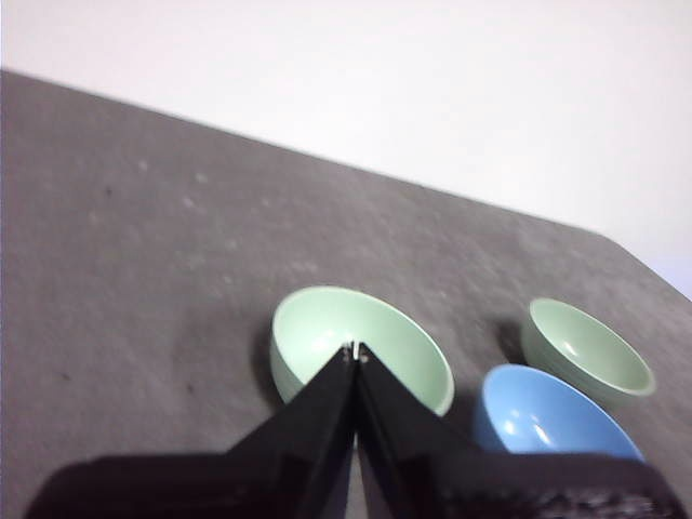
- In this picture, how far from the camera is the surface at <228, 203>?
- The depth of the surface at <228, 203> is 55.8 cm.
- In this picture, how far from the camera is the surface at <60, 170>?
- The depth of the surface at <60, 170> is 47.8 cm.
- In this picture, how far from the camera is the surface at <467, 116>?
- The depth of the surface at <467, 116> is 84.6 cm.
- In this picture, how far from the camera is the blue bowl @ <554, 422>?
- The depth of the blue bowl @ <554, 422> is 41.5 cm.
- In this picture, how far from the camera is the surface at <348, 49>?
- The depth of the surface at <348, 49> is 72.6 cm.
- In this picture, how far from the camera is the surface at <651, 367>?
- The depth of the surface at <651, 367> is 66.7 cm.
